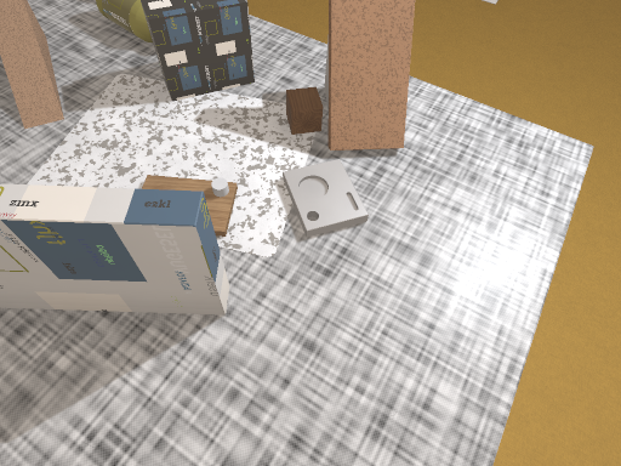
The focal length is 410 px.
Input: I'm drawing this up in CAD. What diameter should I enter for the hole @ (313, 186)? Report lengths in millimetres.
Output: 34
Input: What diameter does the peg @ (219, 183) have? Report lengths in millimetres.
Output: 17
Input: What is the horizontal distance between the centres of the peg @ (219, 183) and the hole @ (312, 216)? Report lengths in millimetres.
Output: 107
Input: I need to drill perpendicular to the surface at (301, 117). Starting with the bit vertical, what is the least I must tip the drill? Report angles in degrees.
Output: 90
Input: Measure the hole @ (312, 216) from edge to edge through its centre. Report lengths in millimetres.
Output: 13
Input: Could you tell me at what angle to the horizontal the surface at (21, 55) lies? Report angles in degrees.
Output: 22
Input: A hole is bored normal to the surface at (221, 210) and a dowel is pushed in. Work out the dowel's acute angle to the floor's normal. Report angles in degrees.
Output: 1
